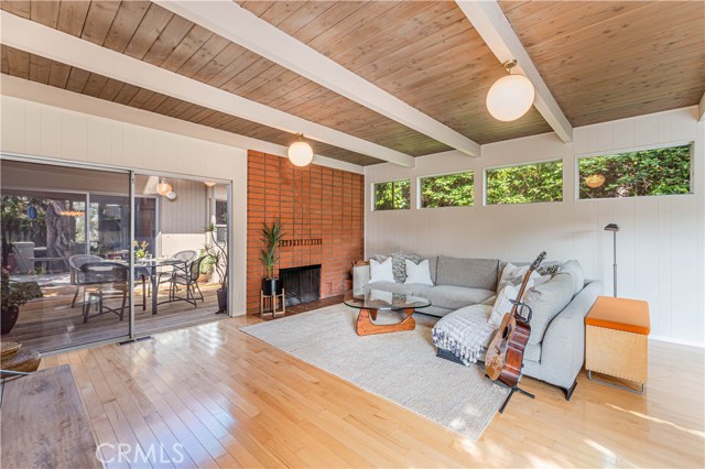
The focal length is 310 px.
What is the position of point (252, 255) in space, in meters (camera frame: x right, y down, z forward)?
(-1.55, 0.33, 4.80)

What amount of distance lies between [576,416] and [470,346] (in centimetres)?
84

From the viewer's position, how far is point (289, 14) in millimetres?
1993

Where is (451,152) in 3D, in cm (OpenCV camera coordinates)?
(171, -142, 535)

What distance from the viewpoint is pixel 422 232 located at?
570 cm

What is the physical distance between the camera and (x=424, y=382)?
2.59 m

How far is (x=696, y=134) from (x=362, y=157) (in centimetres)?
437

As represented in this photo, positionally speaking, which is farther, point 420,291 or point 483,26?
point 420,291

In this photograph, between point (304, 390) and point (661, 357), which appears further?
point (661, 357)

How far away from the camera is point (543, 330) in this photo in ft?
8.23

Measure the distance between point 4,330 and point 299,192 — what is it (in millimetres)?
3856

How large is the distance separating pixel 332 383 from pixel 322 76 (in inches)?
99.3

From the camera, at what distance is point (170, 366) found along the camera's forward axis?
9.55 ft

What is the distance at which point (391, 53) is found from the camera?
2418 mm

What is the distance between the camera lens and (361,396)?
7.90ft

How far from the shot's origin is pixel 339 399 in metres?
2.38

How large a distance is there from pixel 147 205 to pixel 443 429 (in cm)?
406

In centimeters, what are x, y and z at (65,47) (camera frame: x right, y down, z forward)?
(-203, -132, 219)

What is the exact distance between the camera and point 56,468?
0.83 metres

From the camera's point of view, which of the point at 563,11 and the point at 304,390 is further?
the point at 304,390

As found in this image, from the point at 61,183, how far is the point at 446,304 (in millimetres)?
4698

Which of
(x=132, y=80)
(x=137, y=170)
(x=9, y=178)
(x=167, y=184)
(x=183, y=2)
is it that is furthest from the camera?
(x=167, y=184)

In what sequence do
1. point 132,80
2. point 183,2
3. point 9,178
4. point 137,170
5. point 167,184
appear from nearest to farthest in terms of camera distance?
point 183,2 → point 132,80 → point 9,178 → point 137,170 → point 167,184
